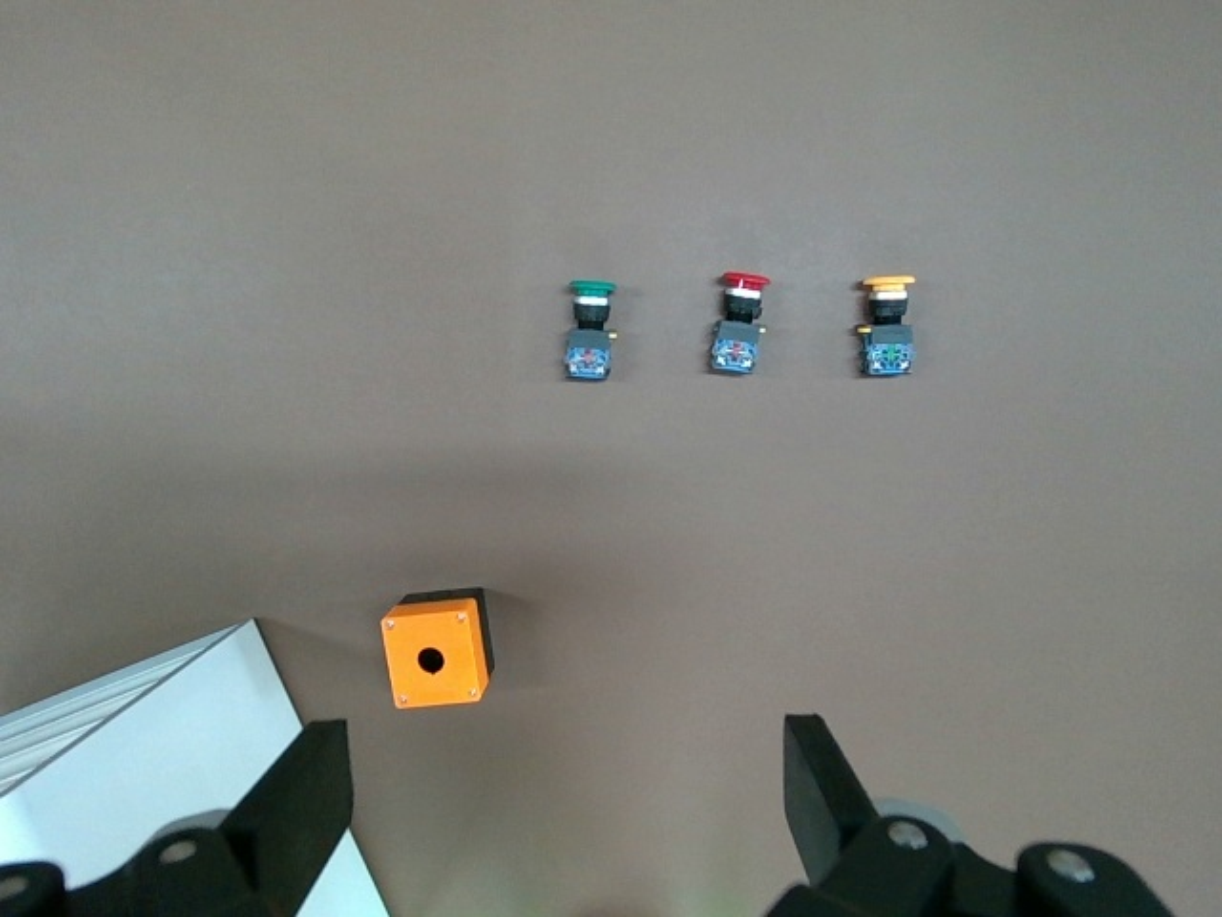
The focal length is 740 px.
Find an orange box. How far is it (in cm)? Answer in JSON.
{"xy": [434, 635], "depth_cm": 59.8}
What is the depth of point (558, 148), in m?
0.597
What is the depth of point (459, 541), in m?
0.649
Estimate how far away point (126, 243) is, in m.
0.620
